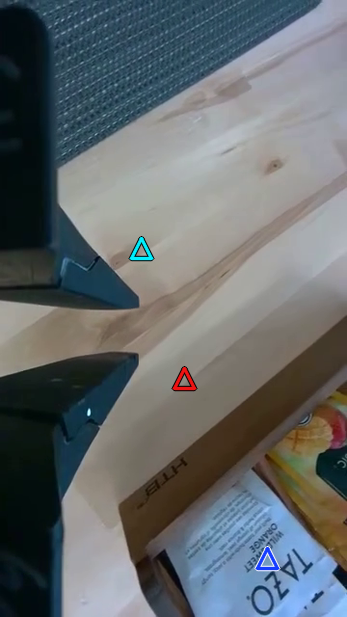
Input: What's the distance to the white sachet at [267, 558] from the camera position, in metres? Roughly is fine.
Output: It's 0.15 metres away.
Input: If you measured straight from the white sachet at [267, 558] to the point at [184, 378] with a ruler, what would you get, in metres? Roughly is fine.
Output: About 0.11 metres apart.
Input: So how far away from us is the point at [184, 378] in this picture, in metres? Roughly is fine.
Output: It's 0.22 metres away.
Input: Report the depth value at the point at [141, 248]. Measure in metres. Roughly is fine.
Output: It's 0.21 metres away.
